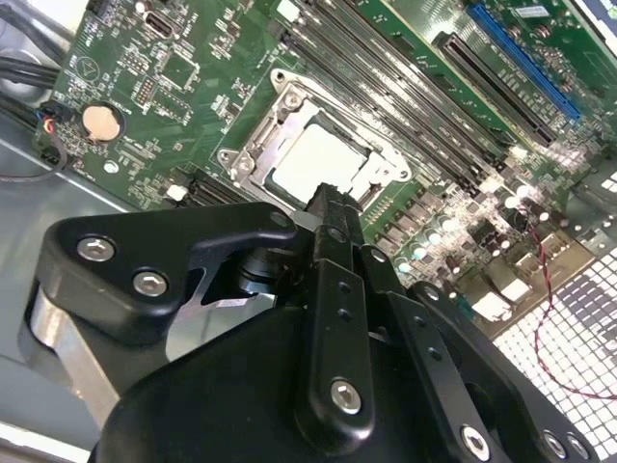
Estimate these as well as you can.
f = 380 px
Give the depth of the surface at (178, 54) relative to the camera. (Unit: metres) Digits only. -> 0.201
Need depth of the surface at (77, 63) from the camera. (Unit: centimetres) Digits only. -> 20.2
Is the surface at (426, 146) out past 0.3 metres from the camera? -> No
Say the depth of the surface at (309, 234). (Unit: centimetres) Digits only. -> 12.2
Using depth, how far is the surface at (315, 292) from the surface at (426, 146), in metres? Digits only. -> 0.170
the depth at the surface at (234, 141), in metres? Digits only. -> 0.225
